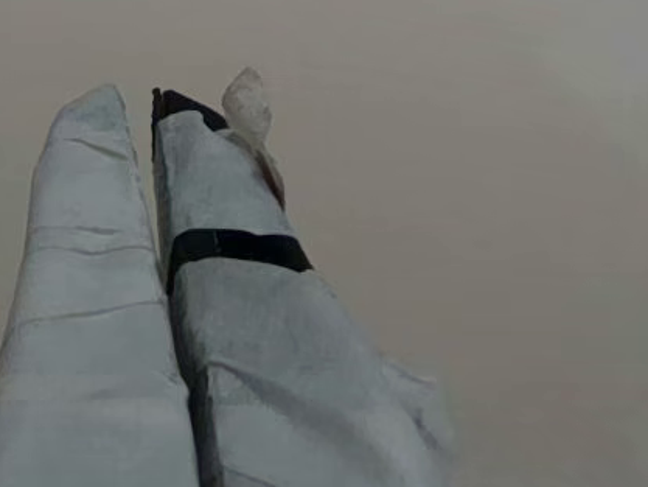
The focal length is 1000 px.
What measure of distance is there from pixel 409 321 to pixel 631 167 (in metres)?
0.09

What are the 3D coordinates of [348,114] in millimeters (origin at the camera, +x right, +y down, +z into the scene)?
(6, -36, 284)

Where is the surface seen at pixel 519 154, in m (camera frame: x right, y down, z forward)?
(0.051, -0.025, 0.293)

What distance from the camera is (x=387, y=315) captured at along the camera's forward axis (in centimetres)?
25.6

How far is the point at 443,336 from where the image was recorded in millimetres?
258

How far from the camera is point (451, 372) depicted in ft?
0.83

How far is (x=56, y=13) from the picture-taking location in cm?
27.5

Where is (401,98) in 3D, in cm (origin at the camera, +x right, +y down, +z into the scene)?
(2.0, -4.1, 29.2)

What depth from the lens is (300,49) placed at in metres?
0.29

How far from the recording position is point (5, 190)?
0.793 feet

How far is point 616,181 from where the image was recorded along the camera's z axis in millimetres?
297

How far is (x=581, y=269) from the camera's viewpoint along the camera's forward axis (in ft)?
0.91

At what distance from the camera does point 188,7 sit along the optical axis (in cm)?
28.9
